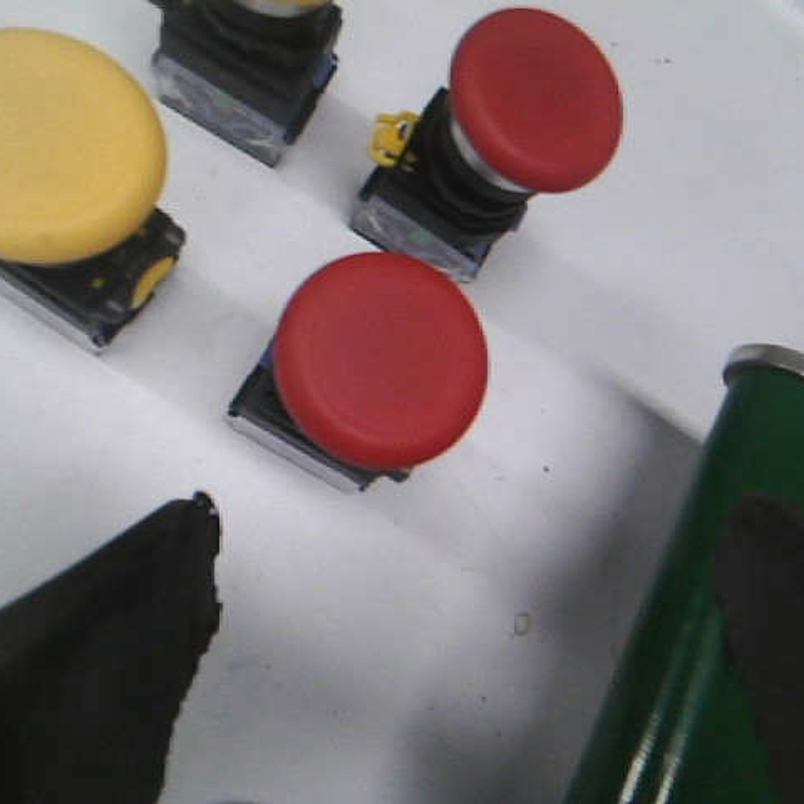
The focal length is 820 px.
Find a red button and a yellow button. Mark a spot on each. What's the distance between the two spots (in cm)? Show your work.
Red button: at (379, 347), depth ≈ 14.2 cm
Yellow button: at (51, 138), depth ≈ 13.0 cm
Offset in the image plane ≈ 6.0 cm
Depth offset = 14.2 - 13.0 = 1.2 cm
Total distance = sqrt(offset in the image plane^2 + depth offset^2) = sqrt(6.0^2 + 1.2^2) = 6.1 cm
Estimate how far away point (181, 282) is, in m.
0.205
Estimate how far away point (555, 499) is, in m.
0.230
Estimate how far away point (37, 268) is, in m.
0.160
